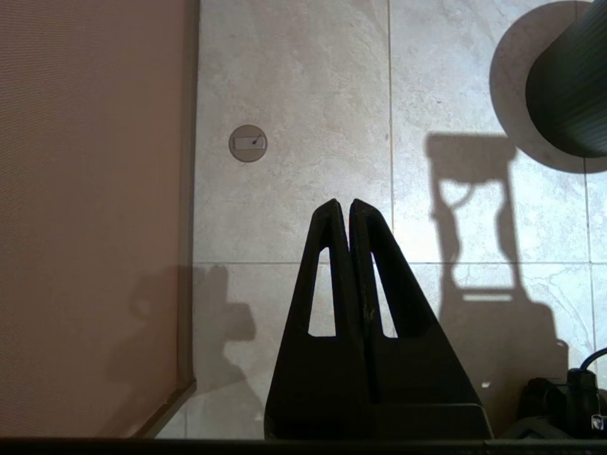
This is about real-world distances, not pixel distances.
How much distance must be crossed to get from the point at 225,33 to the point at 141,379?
51.7cm

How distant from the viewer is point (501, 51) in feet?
2.185

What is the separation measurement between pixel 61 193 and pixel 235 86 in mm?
391

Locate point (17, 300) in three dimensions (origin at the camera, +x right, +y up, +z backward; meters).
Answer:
(-0.191, -0.049, -0.274)

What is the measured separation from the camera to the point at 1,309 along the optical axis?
26.0 cm

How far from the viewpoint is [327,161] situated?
25.19 inches

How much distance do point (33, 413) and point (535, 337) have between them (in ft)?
2.082

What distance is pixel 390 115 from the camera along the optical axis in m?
0.649

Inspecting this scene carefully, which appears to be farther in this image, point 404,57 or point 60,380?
point 404,57

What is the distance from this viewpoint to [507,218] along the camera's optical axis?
0.635m

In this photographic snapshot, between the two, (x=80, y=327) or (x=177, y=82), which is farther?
(x=177, y=82)

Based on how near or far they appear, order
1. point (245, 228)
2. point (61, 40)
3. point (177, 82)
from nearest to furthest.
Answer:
point (61, 40), point (177, 82), point (245, 228)

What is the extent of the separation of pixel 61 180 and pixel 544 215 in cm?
64.3

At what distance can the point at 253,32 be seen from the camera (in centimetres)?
65.6

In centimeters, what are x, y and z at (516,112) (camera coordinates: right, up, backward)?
(33.7, 18.3, -65.4)

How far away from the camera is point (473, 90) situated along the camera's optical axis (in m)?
0.656

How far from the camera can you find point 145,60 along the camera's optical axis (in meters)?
0.462

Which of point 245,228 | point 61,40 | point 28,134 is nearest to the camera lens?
point 28,134

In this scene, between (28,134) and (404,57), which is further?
(404,57)

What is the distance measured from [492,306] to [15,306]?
23.44 inches

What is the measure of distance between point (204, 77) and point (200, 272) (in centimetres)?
30.2

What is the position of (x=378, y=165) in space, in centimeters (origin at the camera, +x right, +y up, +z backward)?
(11.4, 9.6, -64.1)

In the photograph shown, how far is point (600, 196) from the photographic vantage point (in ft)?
2.097
